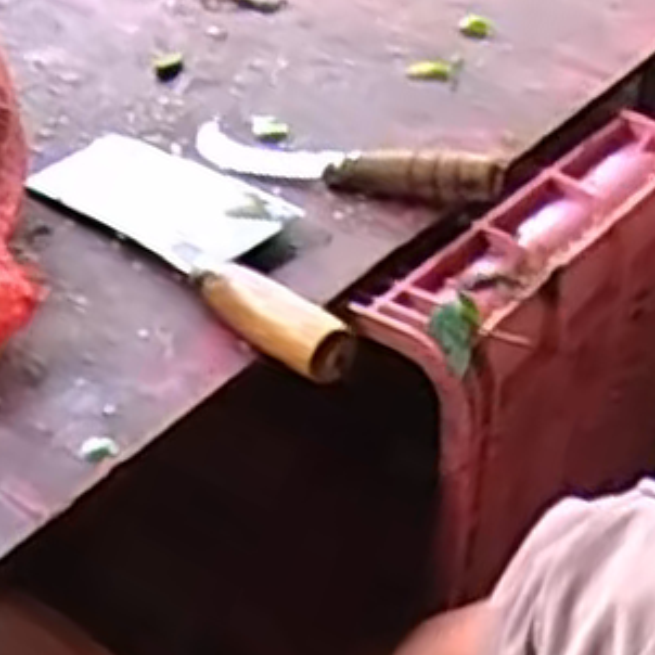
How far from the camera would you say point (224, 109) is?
94.2 centimetres

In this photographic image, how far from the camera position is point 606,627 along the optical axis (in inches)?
24.22

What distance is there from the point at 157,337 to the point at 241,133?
0.660 feet

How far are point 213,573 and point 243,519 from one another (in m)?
0.05

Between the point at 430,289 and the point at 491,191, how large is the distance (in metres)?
0.07

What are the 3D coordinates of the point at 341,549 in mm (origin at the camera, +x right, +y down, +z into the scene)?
(10, 175, 1217)

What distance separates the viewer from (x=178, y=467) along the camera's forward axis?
1.20 meters

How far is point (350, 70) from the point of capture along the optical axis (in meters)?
0.98

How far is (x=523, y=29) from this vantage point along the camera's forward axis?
3.327ft

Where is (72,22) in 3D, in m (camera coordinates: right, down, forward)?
(-0.177, -0.213, 1.030)

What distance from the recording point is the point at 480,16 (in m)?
1.03

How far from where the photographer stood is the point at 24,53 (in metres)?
0.99

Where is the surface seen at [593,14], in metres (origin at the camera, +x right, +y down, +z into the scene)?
(0.178, -0.212, 1.033)

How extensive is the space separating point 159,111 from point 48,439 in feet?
0.99

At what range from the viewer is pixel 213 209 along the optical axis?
33.09 inches

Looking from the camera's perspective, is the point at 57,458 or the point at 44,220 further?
the point at 44,220

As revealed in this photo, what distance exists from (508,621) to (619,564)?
0.06m

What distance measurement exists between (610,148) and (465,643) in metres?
0.35

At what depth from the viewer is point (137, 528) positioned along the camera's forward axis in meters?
1.19
